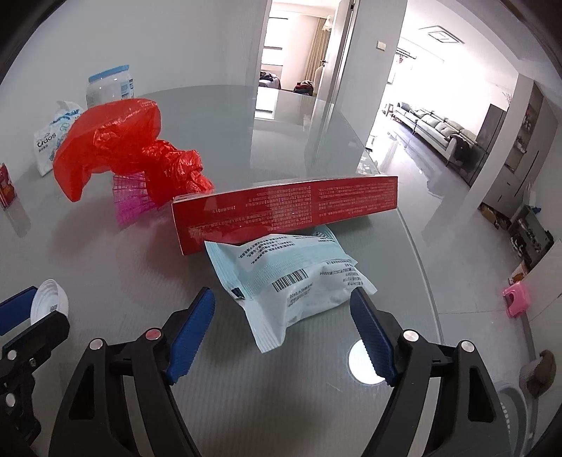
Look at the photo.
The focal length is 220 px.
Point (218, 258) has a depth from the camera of 5 inches.
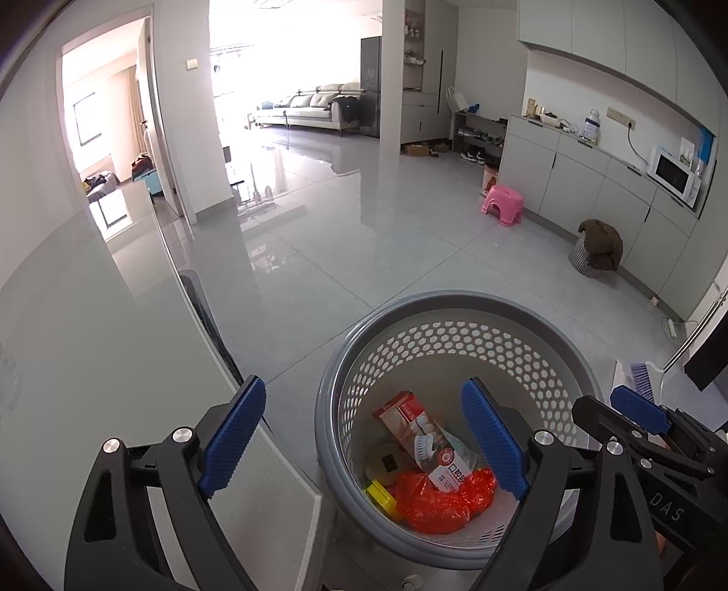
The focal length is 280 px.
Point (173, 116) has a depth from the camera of 51 inches.
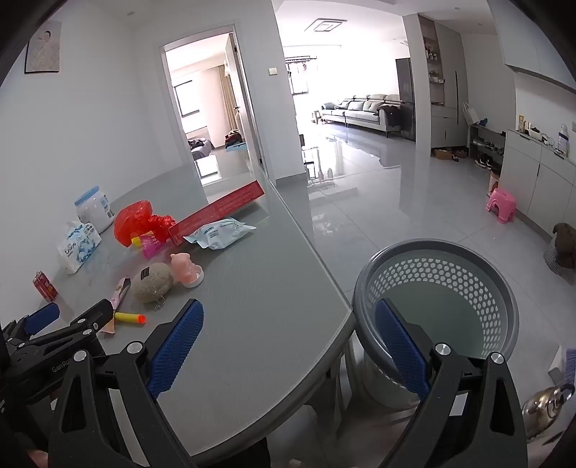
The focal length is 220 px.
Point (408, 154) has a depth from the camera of 114 inches.
